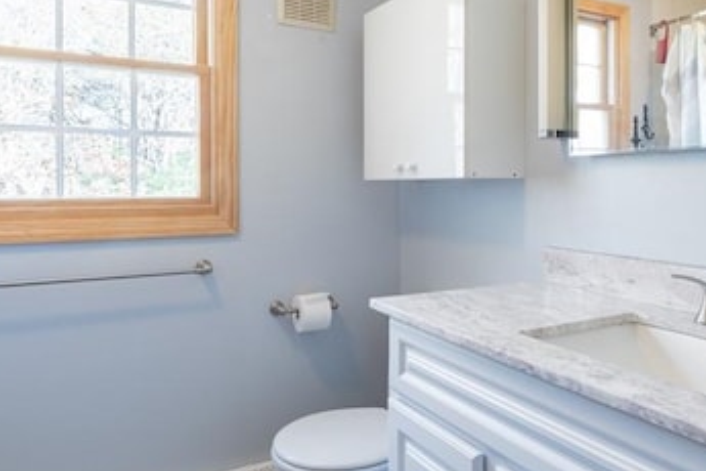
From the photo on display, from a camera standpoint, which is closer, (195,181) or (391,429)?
(391,429)

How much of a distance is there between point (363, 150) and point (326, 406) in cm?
101

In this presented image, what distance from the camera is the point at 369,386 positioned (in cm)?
247

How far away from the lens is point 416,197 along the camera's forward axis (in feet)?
7.77

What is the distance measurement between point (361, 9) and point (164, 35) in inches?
29.7

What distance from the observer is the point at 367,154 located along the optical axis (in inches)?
86.8

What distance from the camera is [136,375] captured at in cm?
209

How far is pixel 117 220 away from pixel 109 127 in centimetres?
31

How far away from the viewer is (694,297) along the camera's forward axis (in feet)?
4.28

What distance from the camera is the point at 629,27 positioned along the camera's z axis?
4.64ft

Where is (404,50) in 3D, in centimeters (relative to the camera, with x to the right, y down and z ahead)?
(18, -62, 195)

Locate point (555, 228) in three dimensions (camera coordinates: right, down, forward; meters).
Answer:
(0.60, -0.02, 1.70)

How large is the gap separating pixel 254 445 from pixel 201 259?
717mm

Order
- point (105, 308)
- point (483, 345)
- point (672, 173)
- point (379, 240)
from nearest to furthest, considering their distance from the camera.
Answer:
point (483, 345), point (672, 173), point (105, 308), point (379, 240)

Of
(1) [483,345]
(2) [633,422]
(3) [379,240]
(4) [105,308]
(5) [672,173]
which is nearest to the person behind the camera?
(2) [633,422]

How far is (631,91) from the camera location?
1.42 m

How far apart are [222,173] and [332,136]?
0.46 m

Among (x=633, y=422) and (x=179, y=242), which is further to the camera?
(x=179, y=242)

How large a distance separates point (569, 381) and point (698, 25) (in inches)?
34.5

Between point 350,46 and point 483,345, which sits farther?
point 350,46

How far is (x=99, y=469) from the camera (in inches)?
81.2

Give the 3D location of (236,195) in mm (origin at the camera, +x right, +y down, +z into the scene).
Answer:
(-406, -147, 2176)

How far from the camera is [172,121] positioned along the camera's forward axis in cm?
216
